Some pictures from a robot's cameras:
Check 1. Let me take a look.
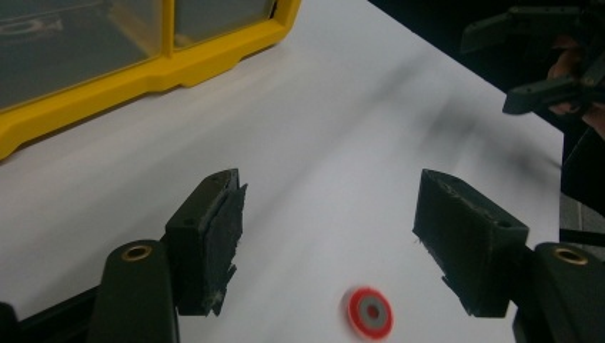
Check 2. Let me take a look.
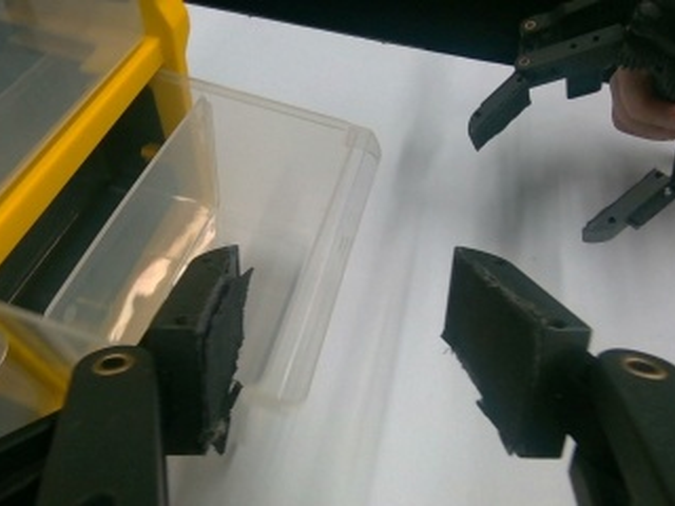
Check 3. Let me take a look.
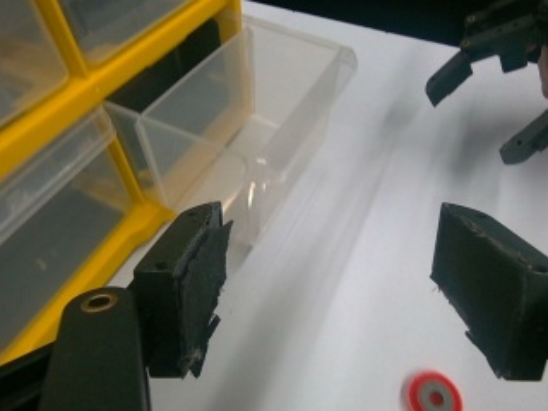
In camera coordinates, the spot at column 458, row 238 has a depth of 8.7 centimetres.
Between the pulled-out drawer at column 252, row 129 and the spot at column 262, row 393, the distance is 21.5 centimetres.
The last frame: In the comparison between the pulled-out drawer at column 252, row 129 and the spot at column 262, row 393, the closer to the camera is the spot at column 262, row 393.
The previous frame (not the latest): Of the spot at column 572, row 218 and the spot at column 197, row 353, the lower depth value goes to the spot at column 197, row 353.
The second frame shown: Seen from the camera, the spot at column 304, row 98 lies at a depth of 36.5 centimetres.
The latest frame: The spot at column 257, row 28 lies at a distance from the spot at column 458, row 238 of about 23.0 centimetres.
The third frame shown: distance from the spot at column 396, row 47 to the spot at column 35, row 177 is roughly 40.7 centimetres
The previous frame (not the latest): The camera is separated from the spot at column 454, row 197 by 32.1 centimetres.
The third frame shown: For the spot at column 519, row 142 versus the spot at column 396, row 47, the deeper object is the spot at column 396, row 47.
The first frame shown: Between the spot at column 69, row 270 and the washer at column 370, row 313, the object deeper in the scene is the washer at column 370, row 313.
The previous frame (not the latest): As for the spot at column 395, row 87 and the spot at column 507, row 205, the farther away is the spot at column 395, row 87.
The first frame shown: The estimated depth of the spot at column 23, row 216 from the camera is 15.4 centimetres.
